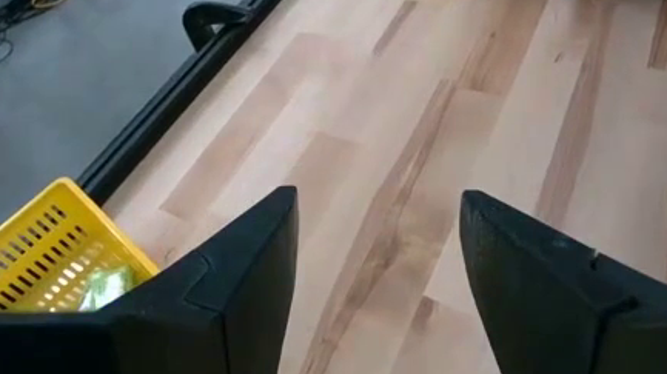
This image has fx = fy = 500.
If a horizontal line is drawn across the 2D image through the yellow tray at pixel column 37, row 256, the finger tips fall above it.
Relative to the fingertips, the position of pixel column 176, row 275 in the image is lower.
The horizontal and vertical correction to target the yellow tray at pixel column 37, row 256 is 23.7cm left and 16.9cm down.
